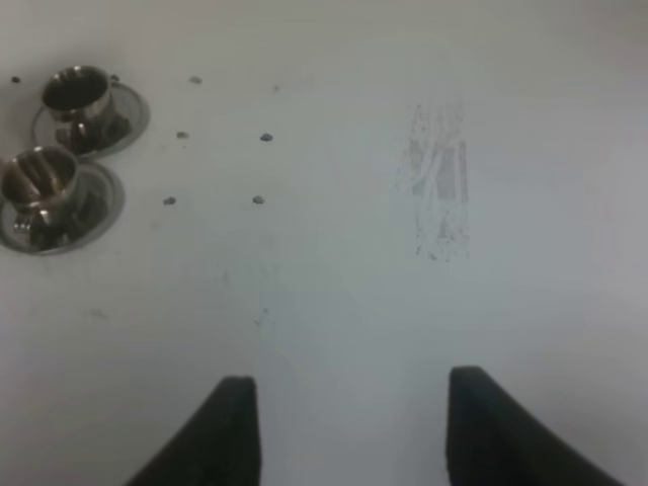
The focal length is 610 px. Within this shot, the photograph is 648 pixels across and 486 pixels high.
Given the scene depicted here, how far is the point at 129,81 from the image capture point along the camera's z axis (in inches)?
22.12

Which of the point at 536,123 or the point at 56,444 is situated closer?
the point at 56,444

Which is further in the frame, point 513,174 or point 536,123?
point 536,123

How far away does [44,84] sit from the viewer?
0.501m

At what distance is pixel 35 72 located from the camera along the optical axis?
57.7cm

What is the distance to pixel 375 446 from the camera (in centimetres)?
35.0

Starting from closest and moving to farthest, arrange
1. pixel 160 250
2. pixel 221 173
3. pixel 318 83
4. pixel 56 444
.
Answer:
1. pixel 56 444
2. pixel 160 250
3. pixel 221 173
4. pixel 318 83

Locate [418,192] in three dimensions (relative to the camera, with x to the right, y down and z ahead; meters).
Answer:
(0.074, -0.041, 0.464)

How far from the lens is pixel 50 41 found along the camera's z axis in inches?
23.86

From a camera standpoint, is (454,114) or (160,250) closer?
(160,250)

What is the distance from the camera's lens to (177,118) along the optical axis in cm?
52.8

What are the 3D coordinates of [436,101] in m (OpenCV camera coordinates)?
(0.099, -0.125, 0.525)

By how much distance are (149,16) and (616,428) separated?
0.626 metres

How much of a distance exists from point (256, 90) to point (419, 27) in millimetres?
174

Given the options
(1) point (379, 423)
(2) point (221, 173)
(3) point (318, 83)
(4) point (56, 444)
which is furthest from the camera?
(3) point (318, 83)

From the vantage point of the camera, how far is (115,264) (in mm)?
437

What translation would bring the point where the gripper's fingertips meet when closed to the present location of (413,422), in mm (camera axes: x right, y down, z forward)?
(49, 72, 237)

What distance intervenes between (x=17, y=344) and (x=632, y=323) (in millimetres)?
396

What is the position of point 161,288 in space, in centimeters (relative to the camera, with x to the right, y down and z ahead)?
(-11.1, 2.8, 42.3)

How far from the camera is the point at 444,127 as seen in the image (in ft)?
1.657

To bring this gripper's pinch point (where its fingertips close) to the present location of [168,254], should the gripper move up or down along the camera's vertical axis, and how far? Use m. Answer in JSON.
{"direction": "up", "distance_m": 0.025}

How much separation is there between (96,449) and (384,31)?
552mm

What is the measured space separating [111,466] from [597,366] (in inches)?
13.17

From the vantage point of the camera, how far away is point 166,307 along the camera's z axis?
1.354ft

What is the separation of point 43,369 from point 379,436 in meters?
0.215

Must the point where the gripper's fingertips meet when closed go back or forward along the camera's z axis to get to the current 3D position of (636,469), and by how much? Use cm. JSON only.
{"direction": "back", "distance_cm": 2.3}

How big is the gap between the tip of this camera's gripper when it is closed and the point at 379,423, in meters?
0.250
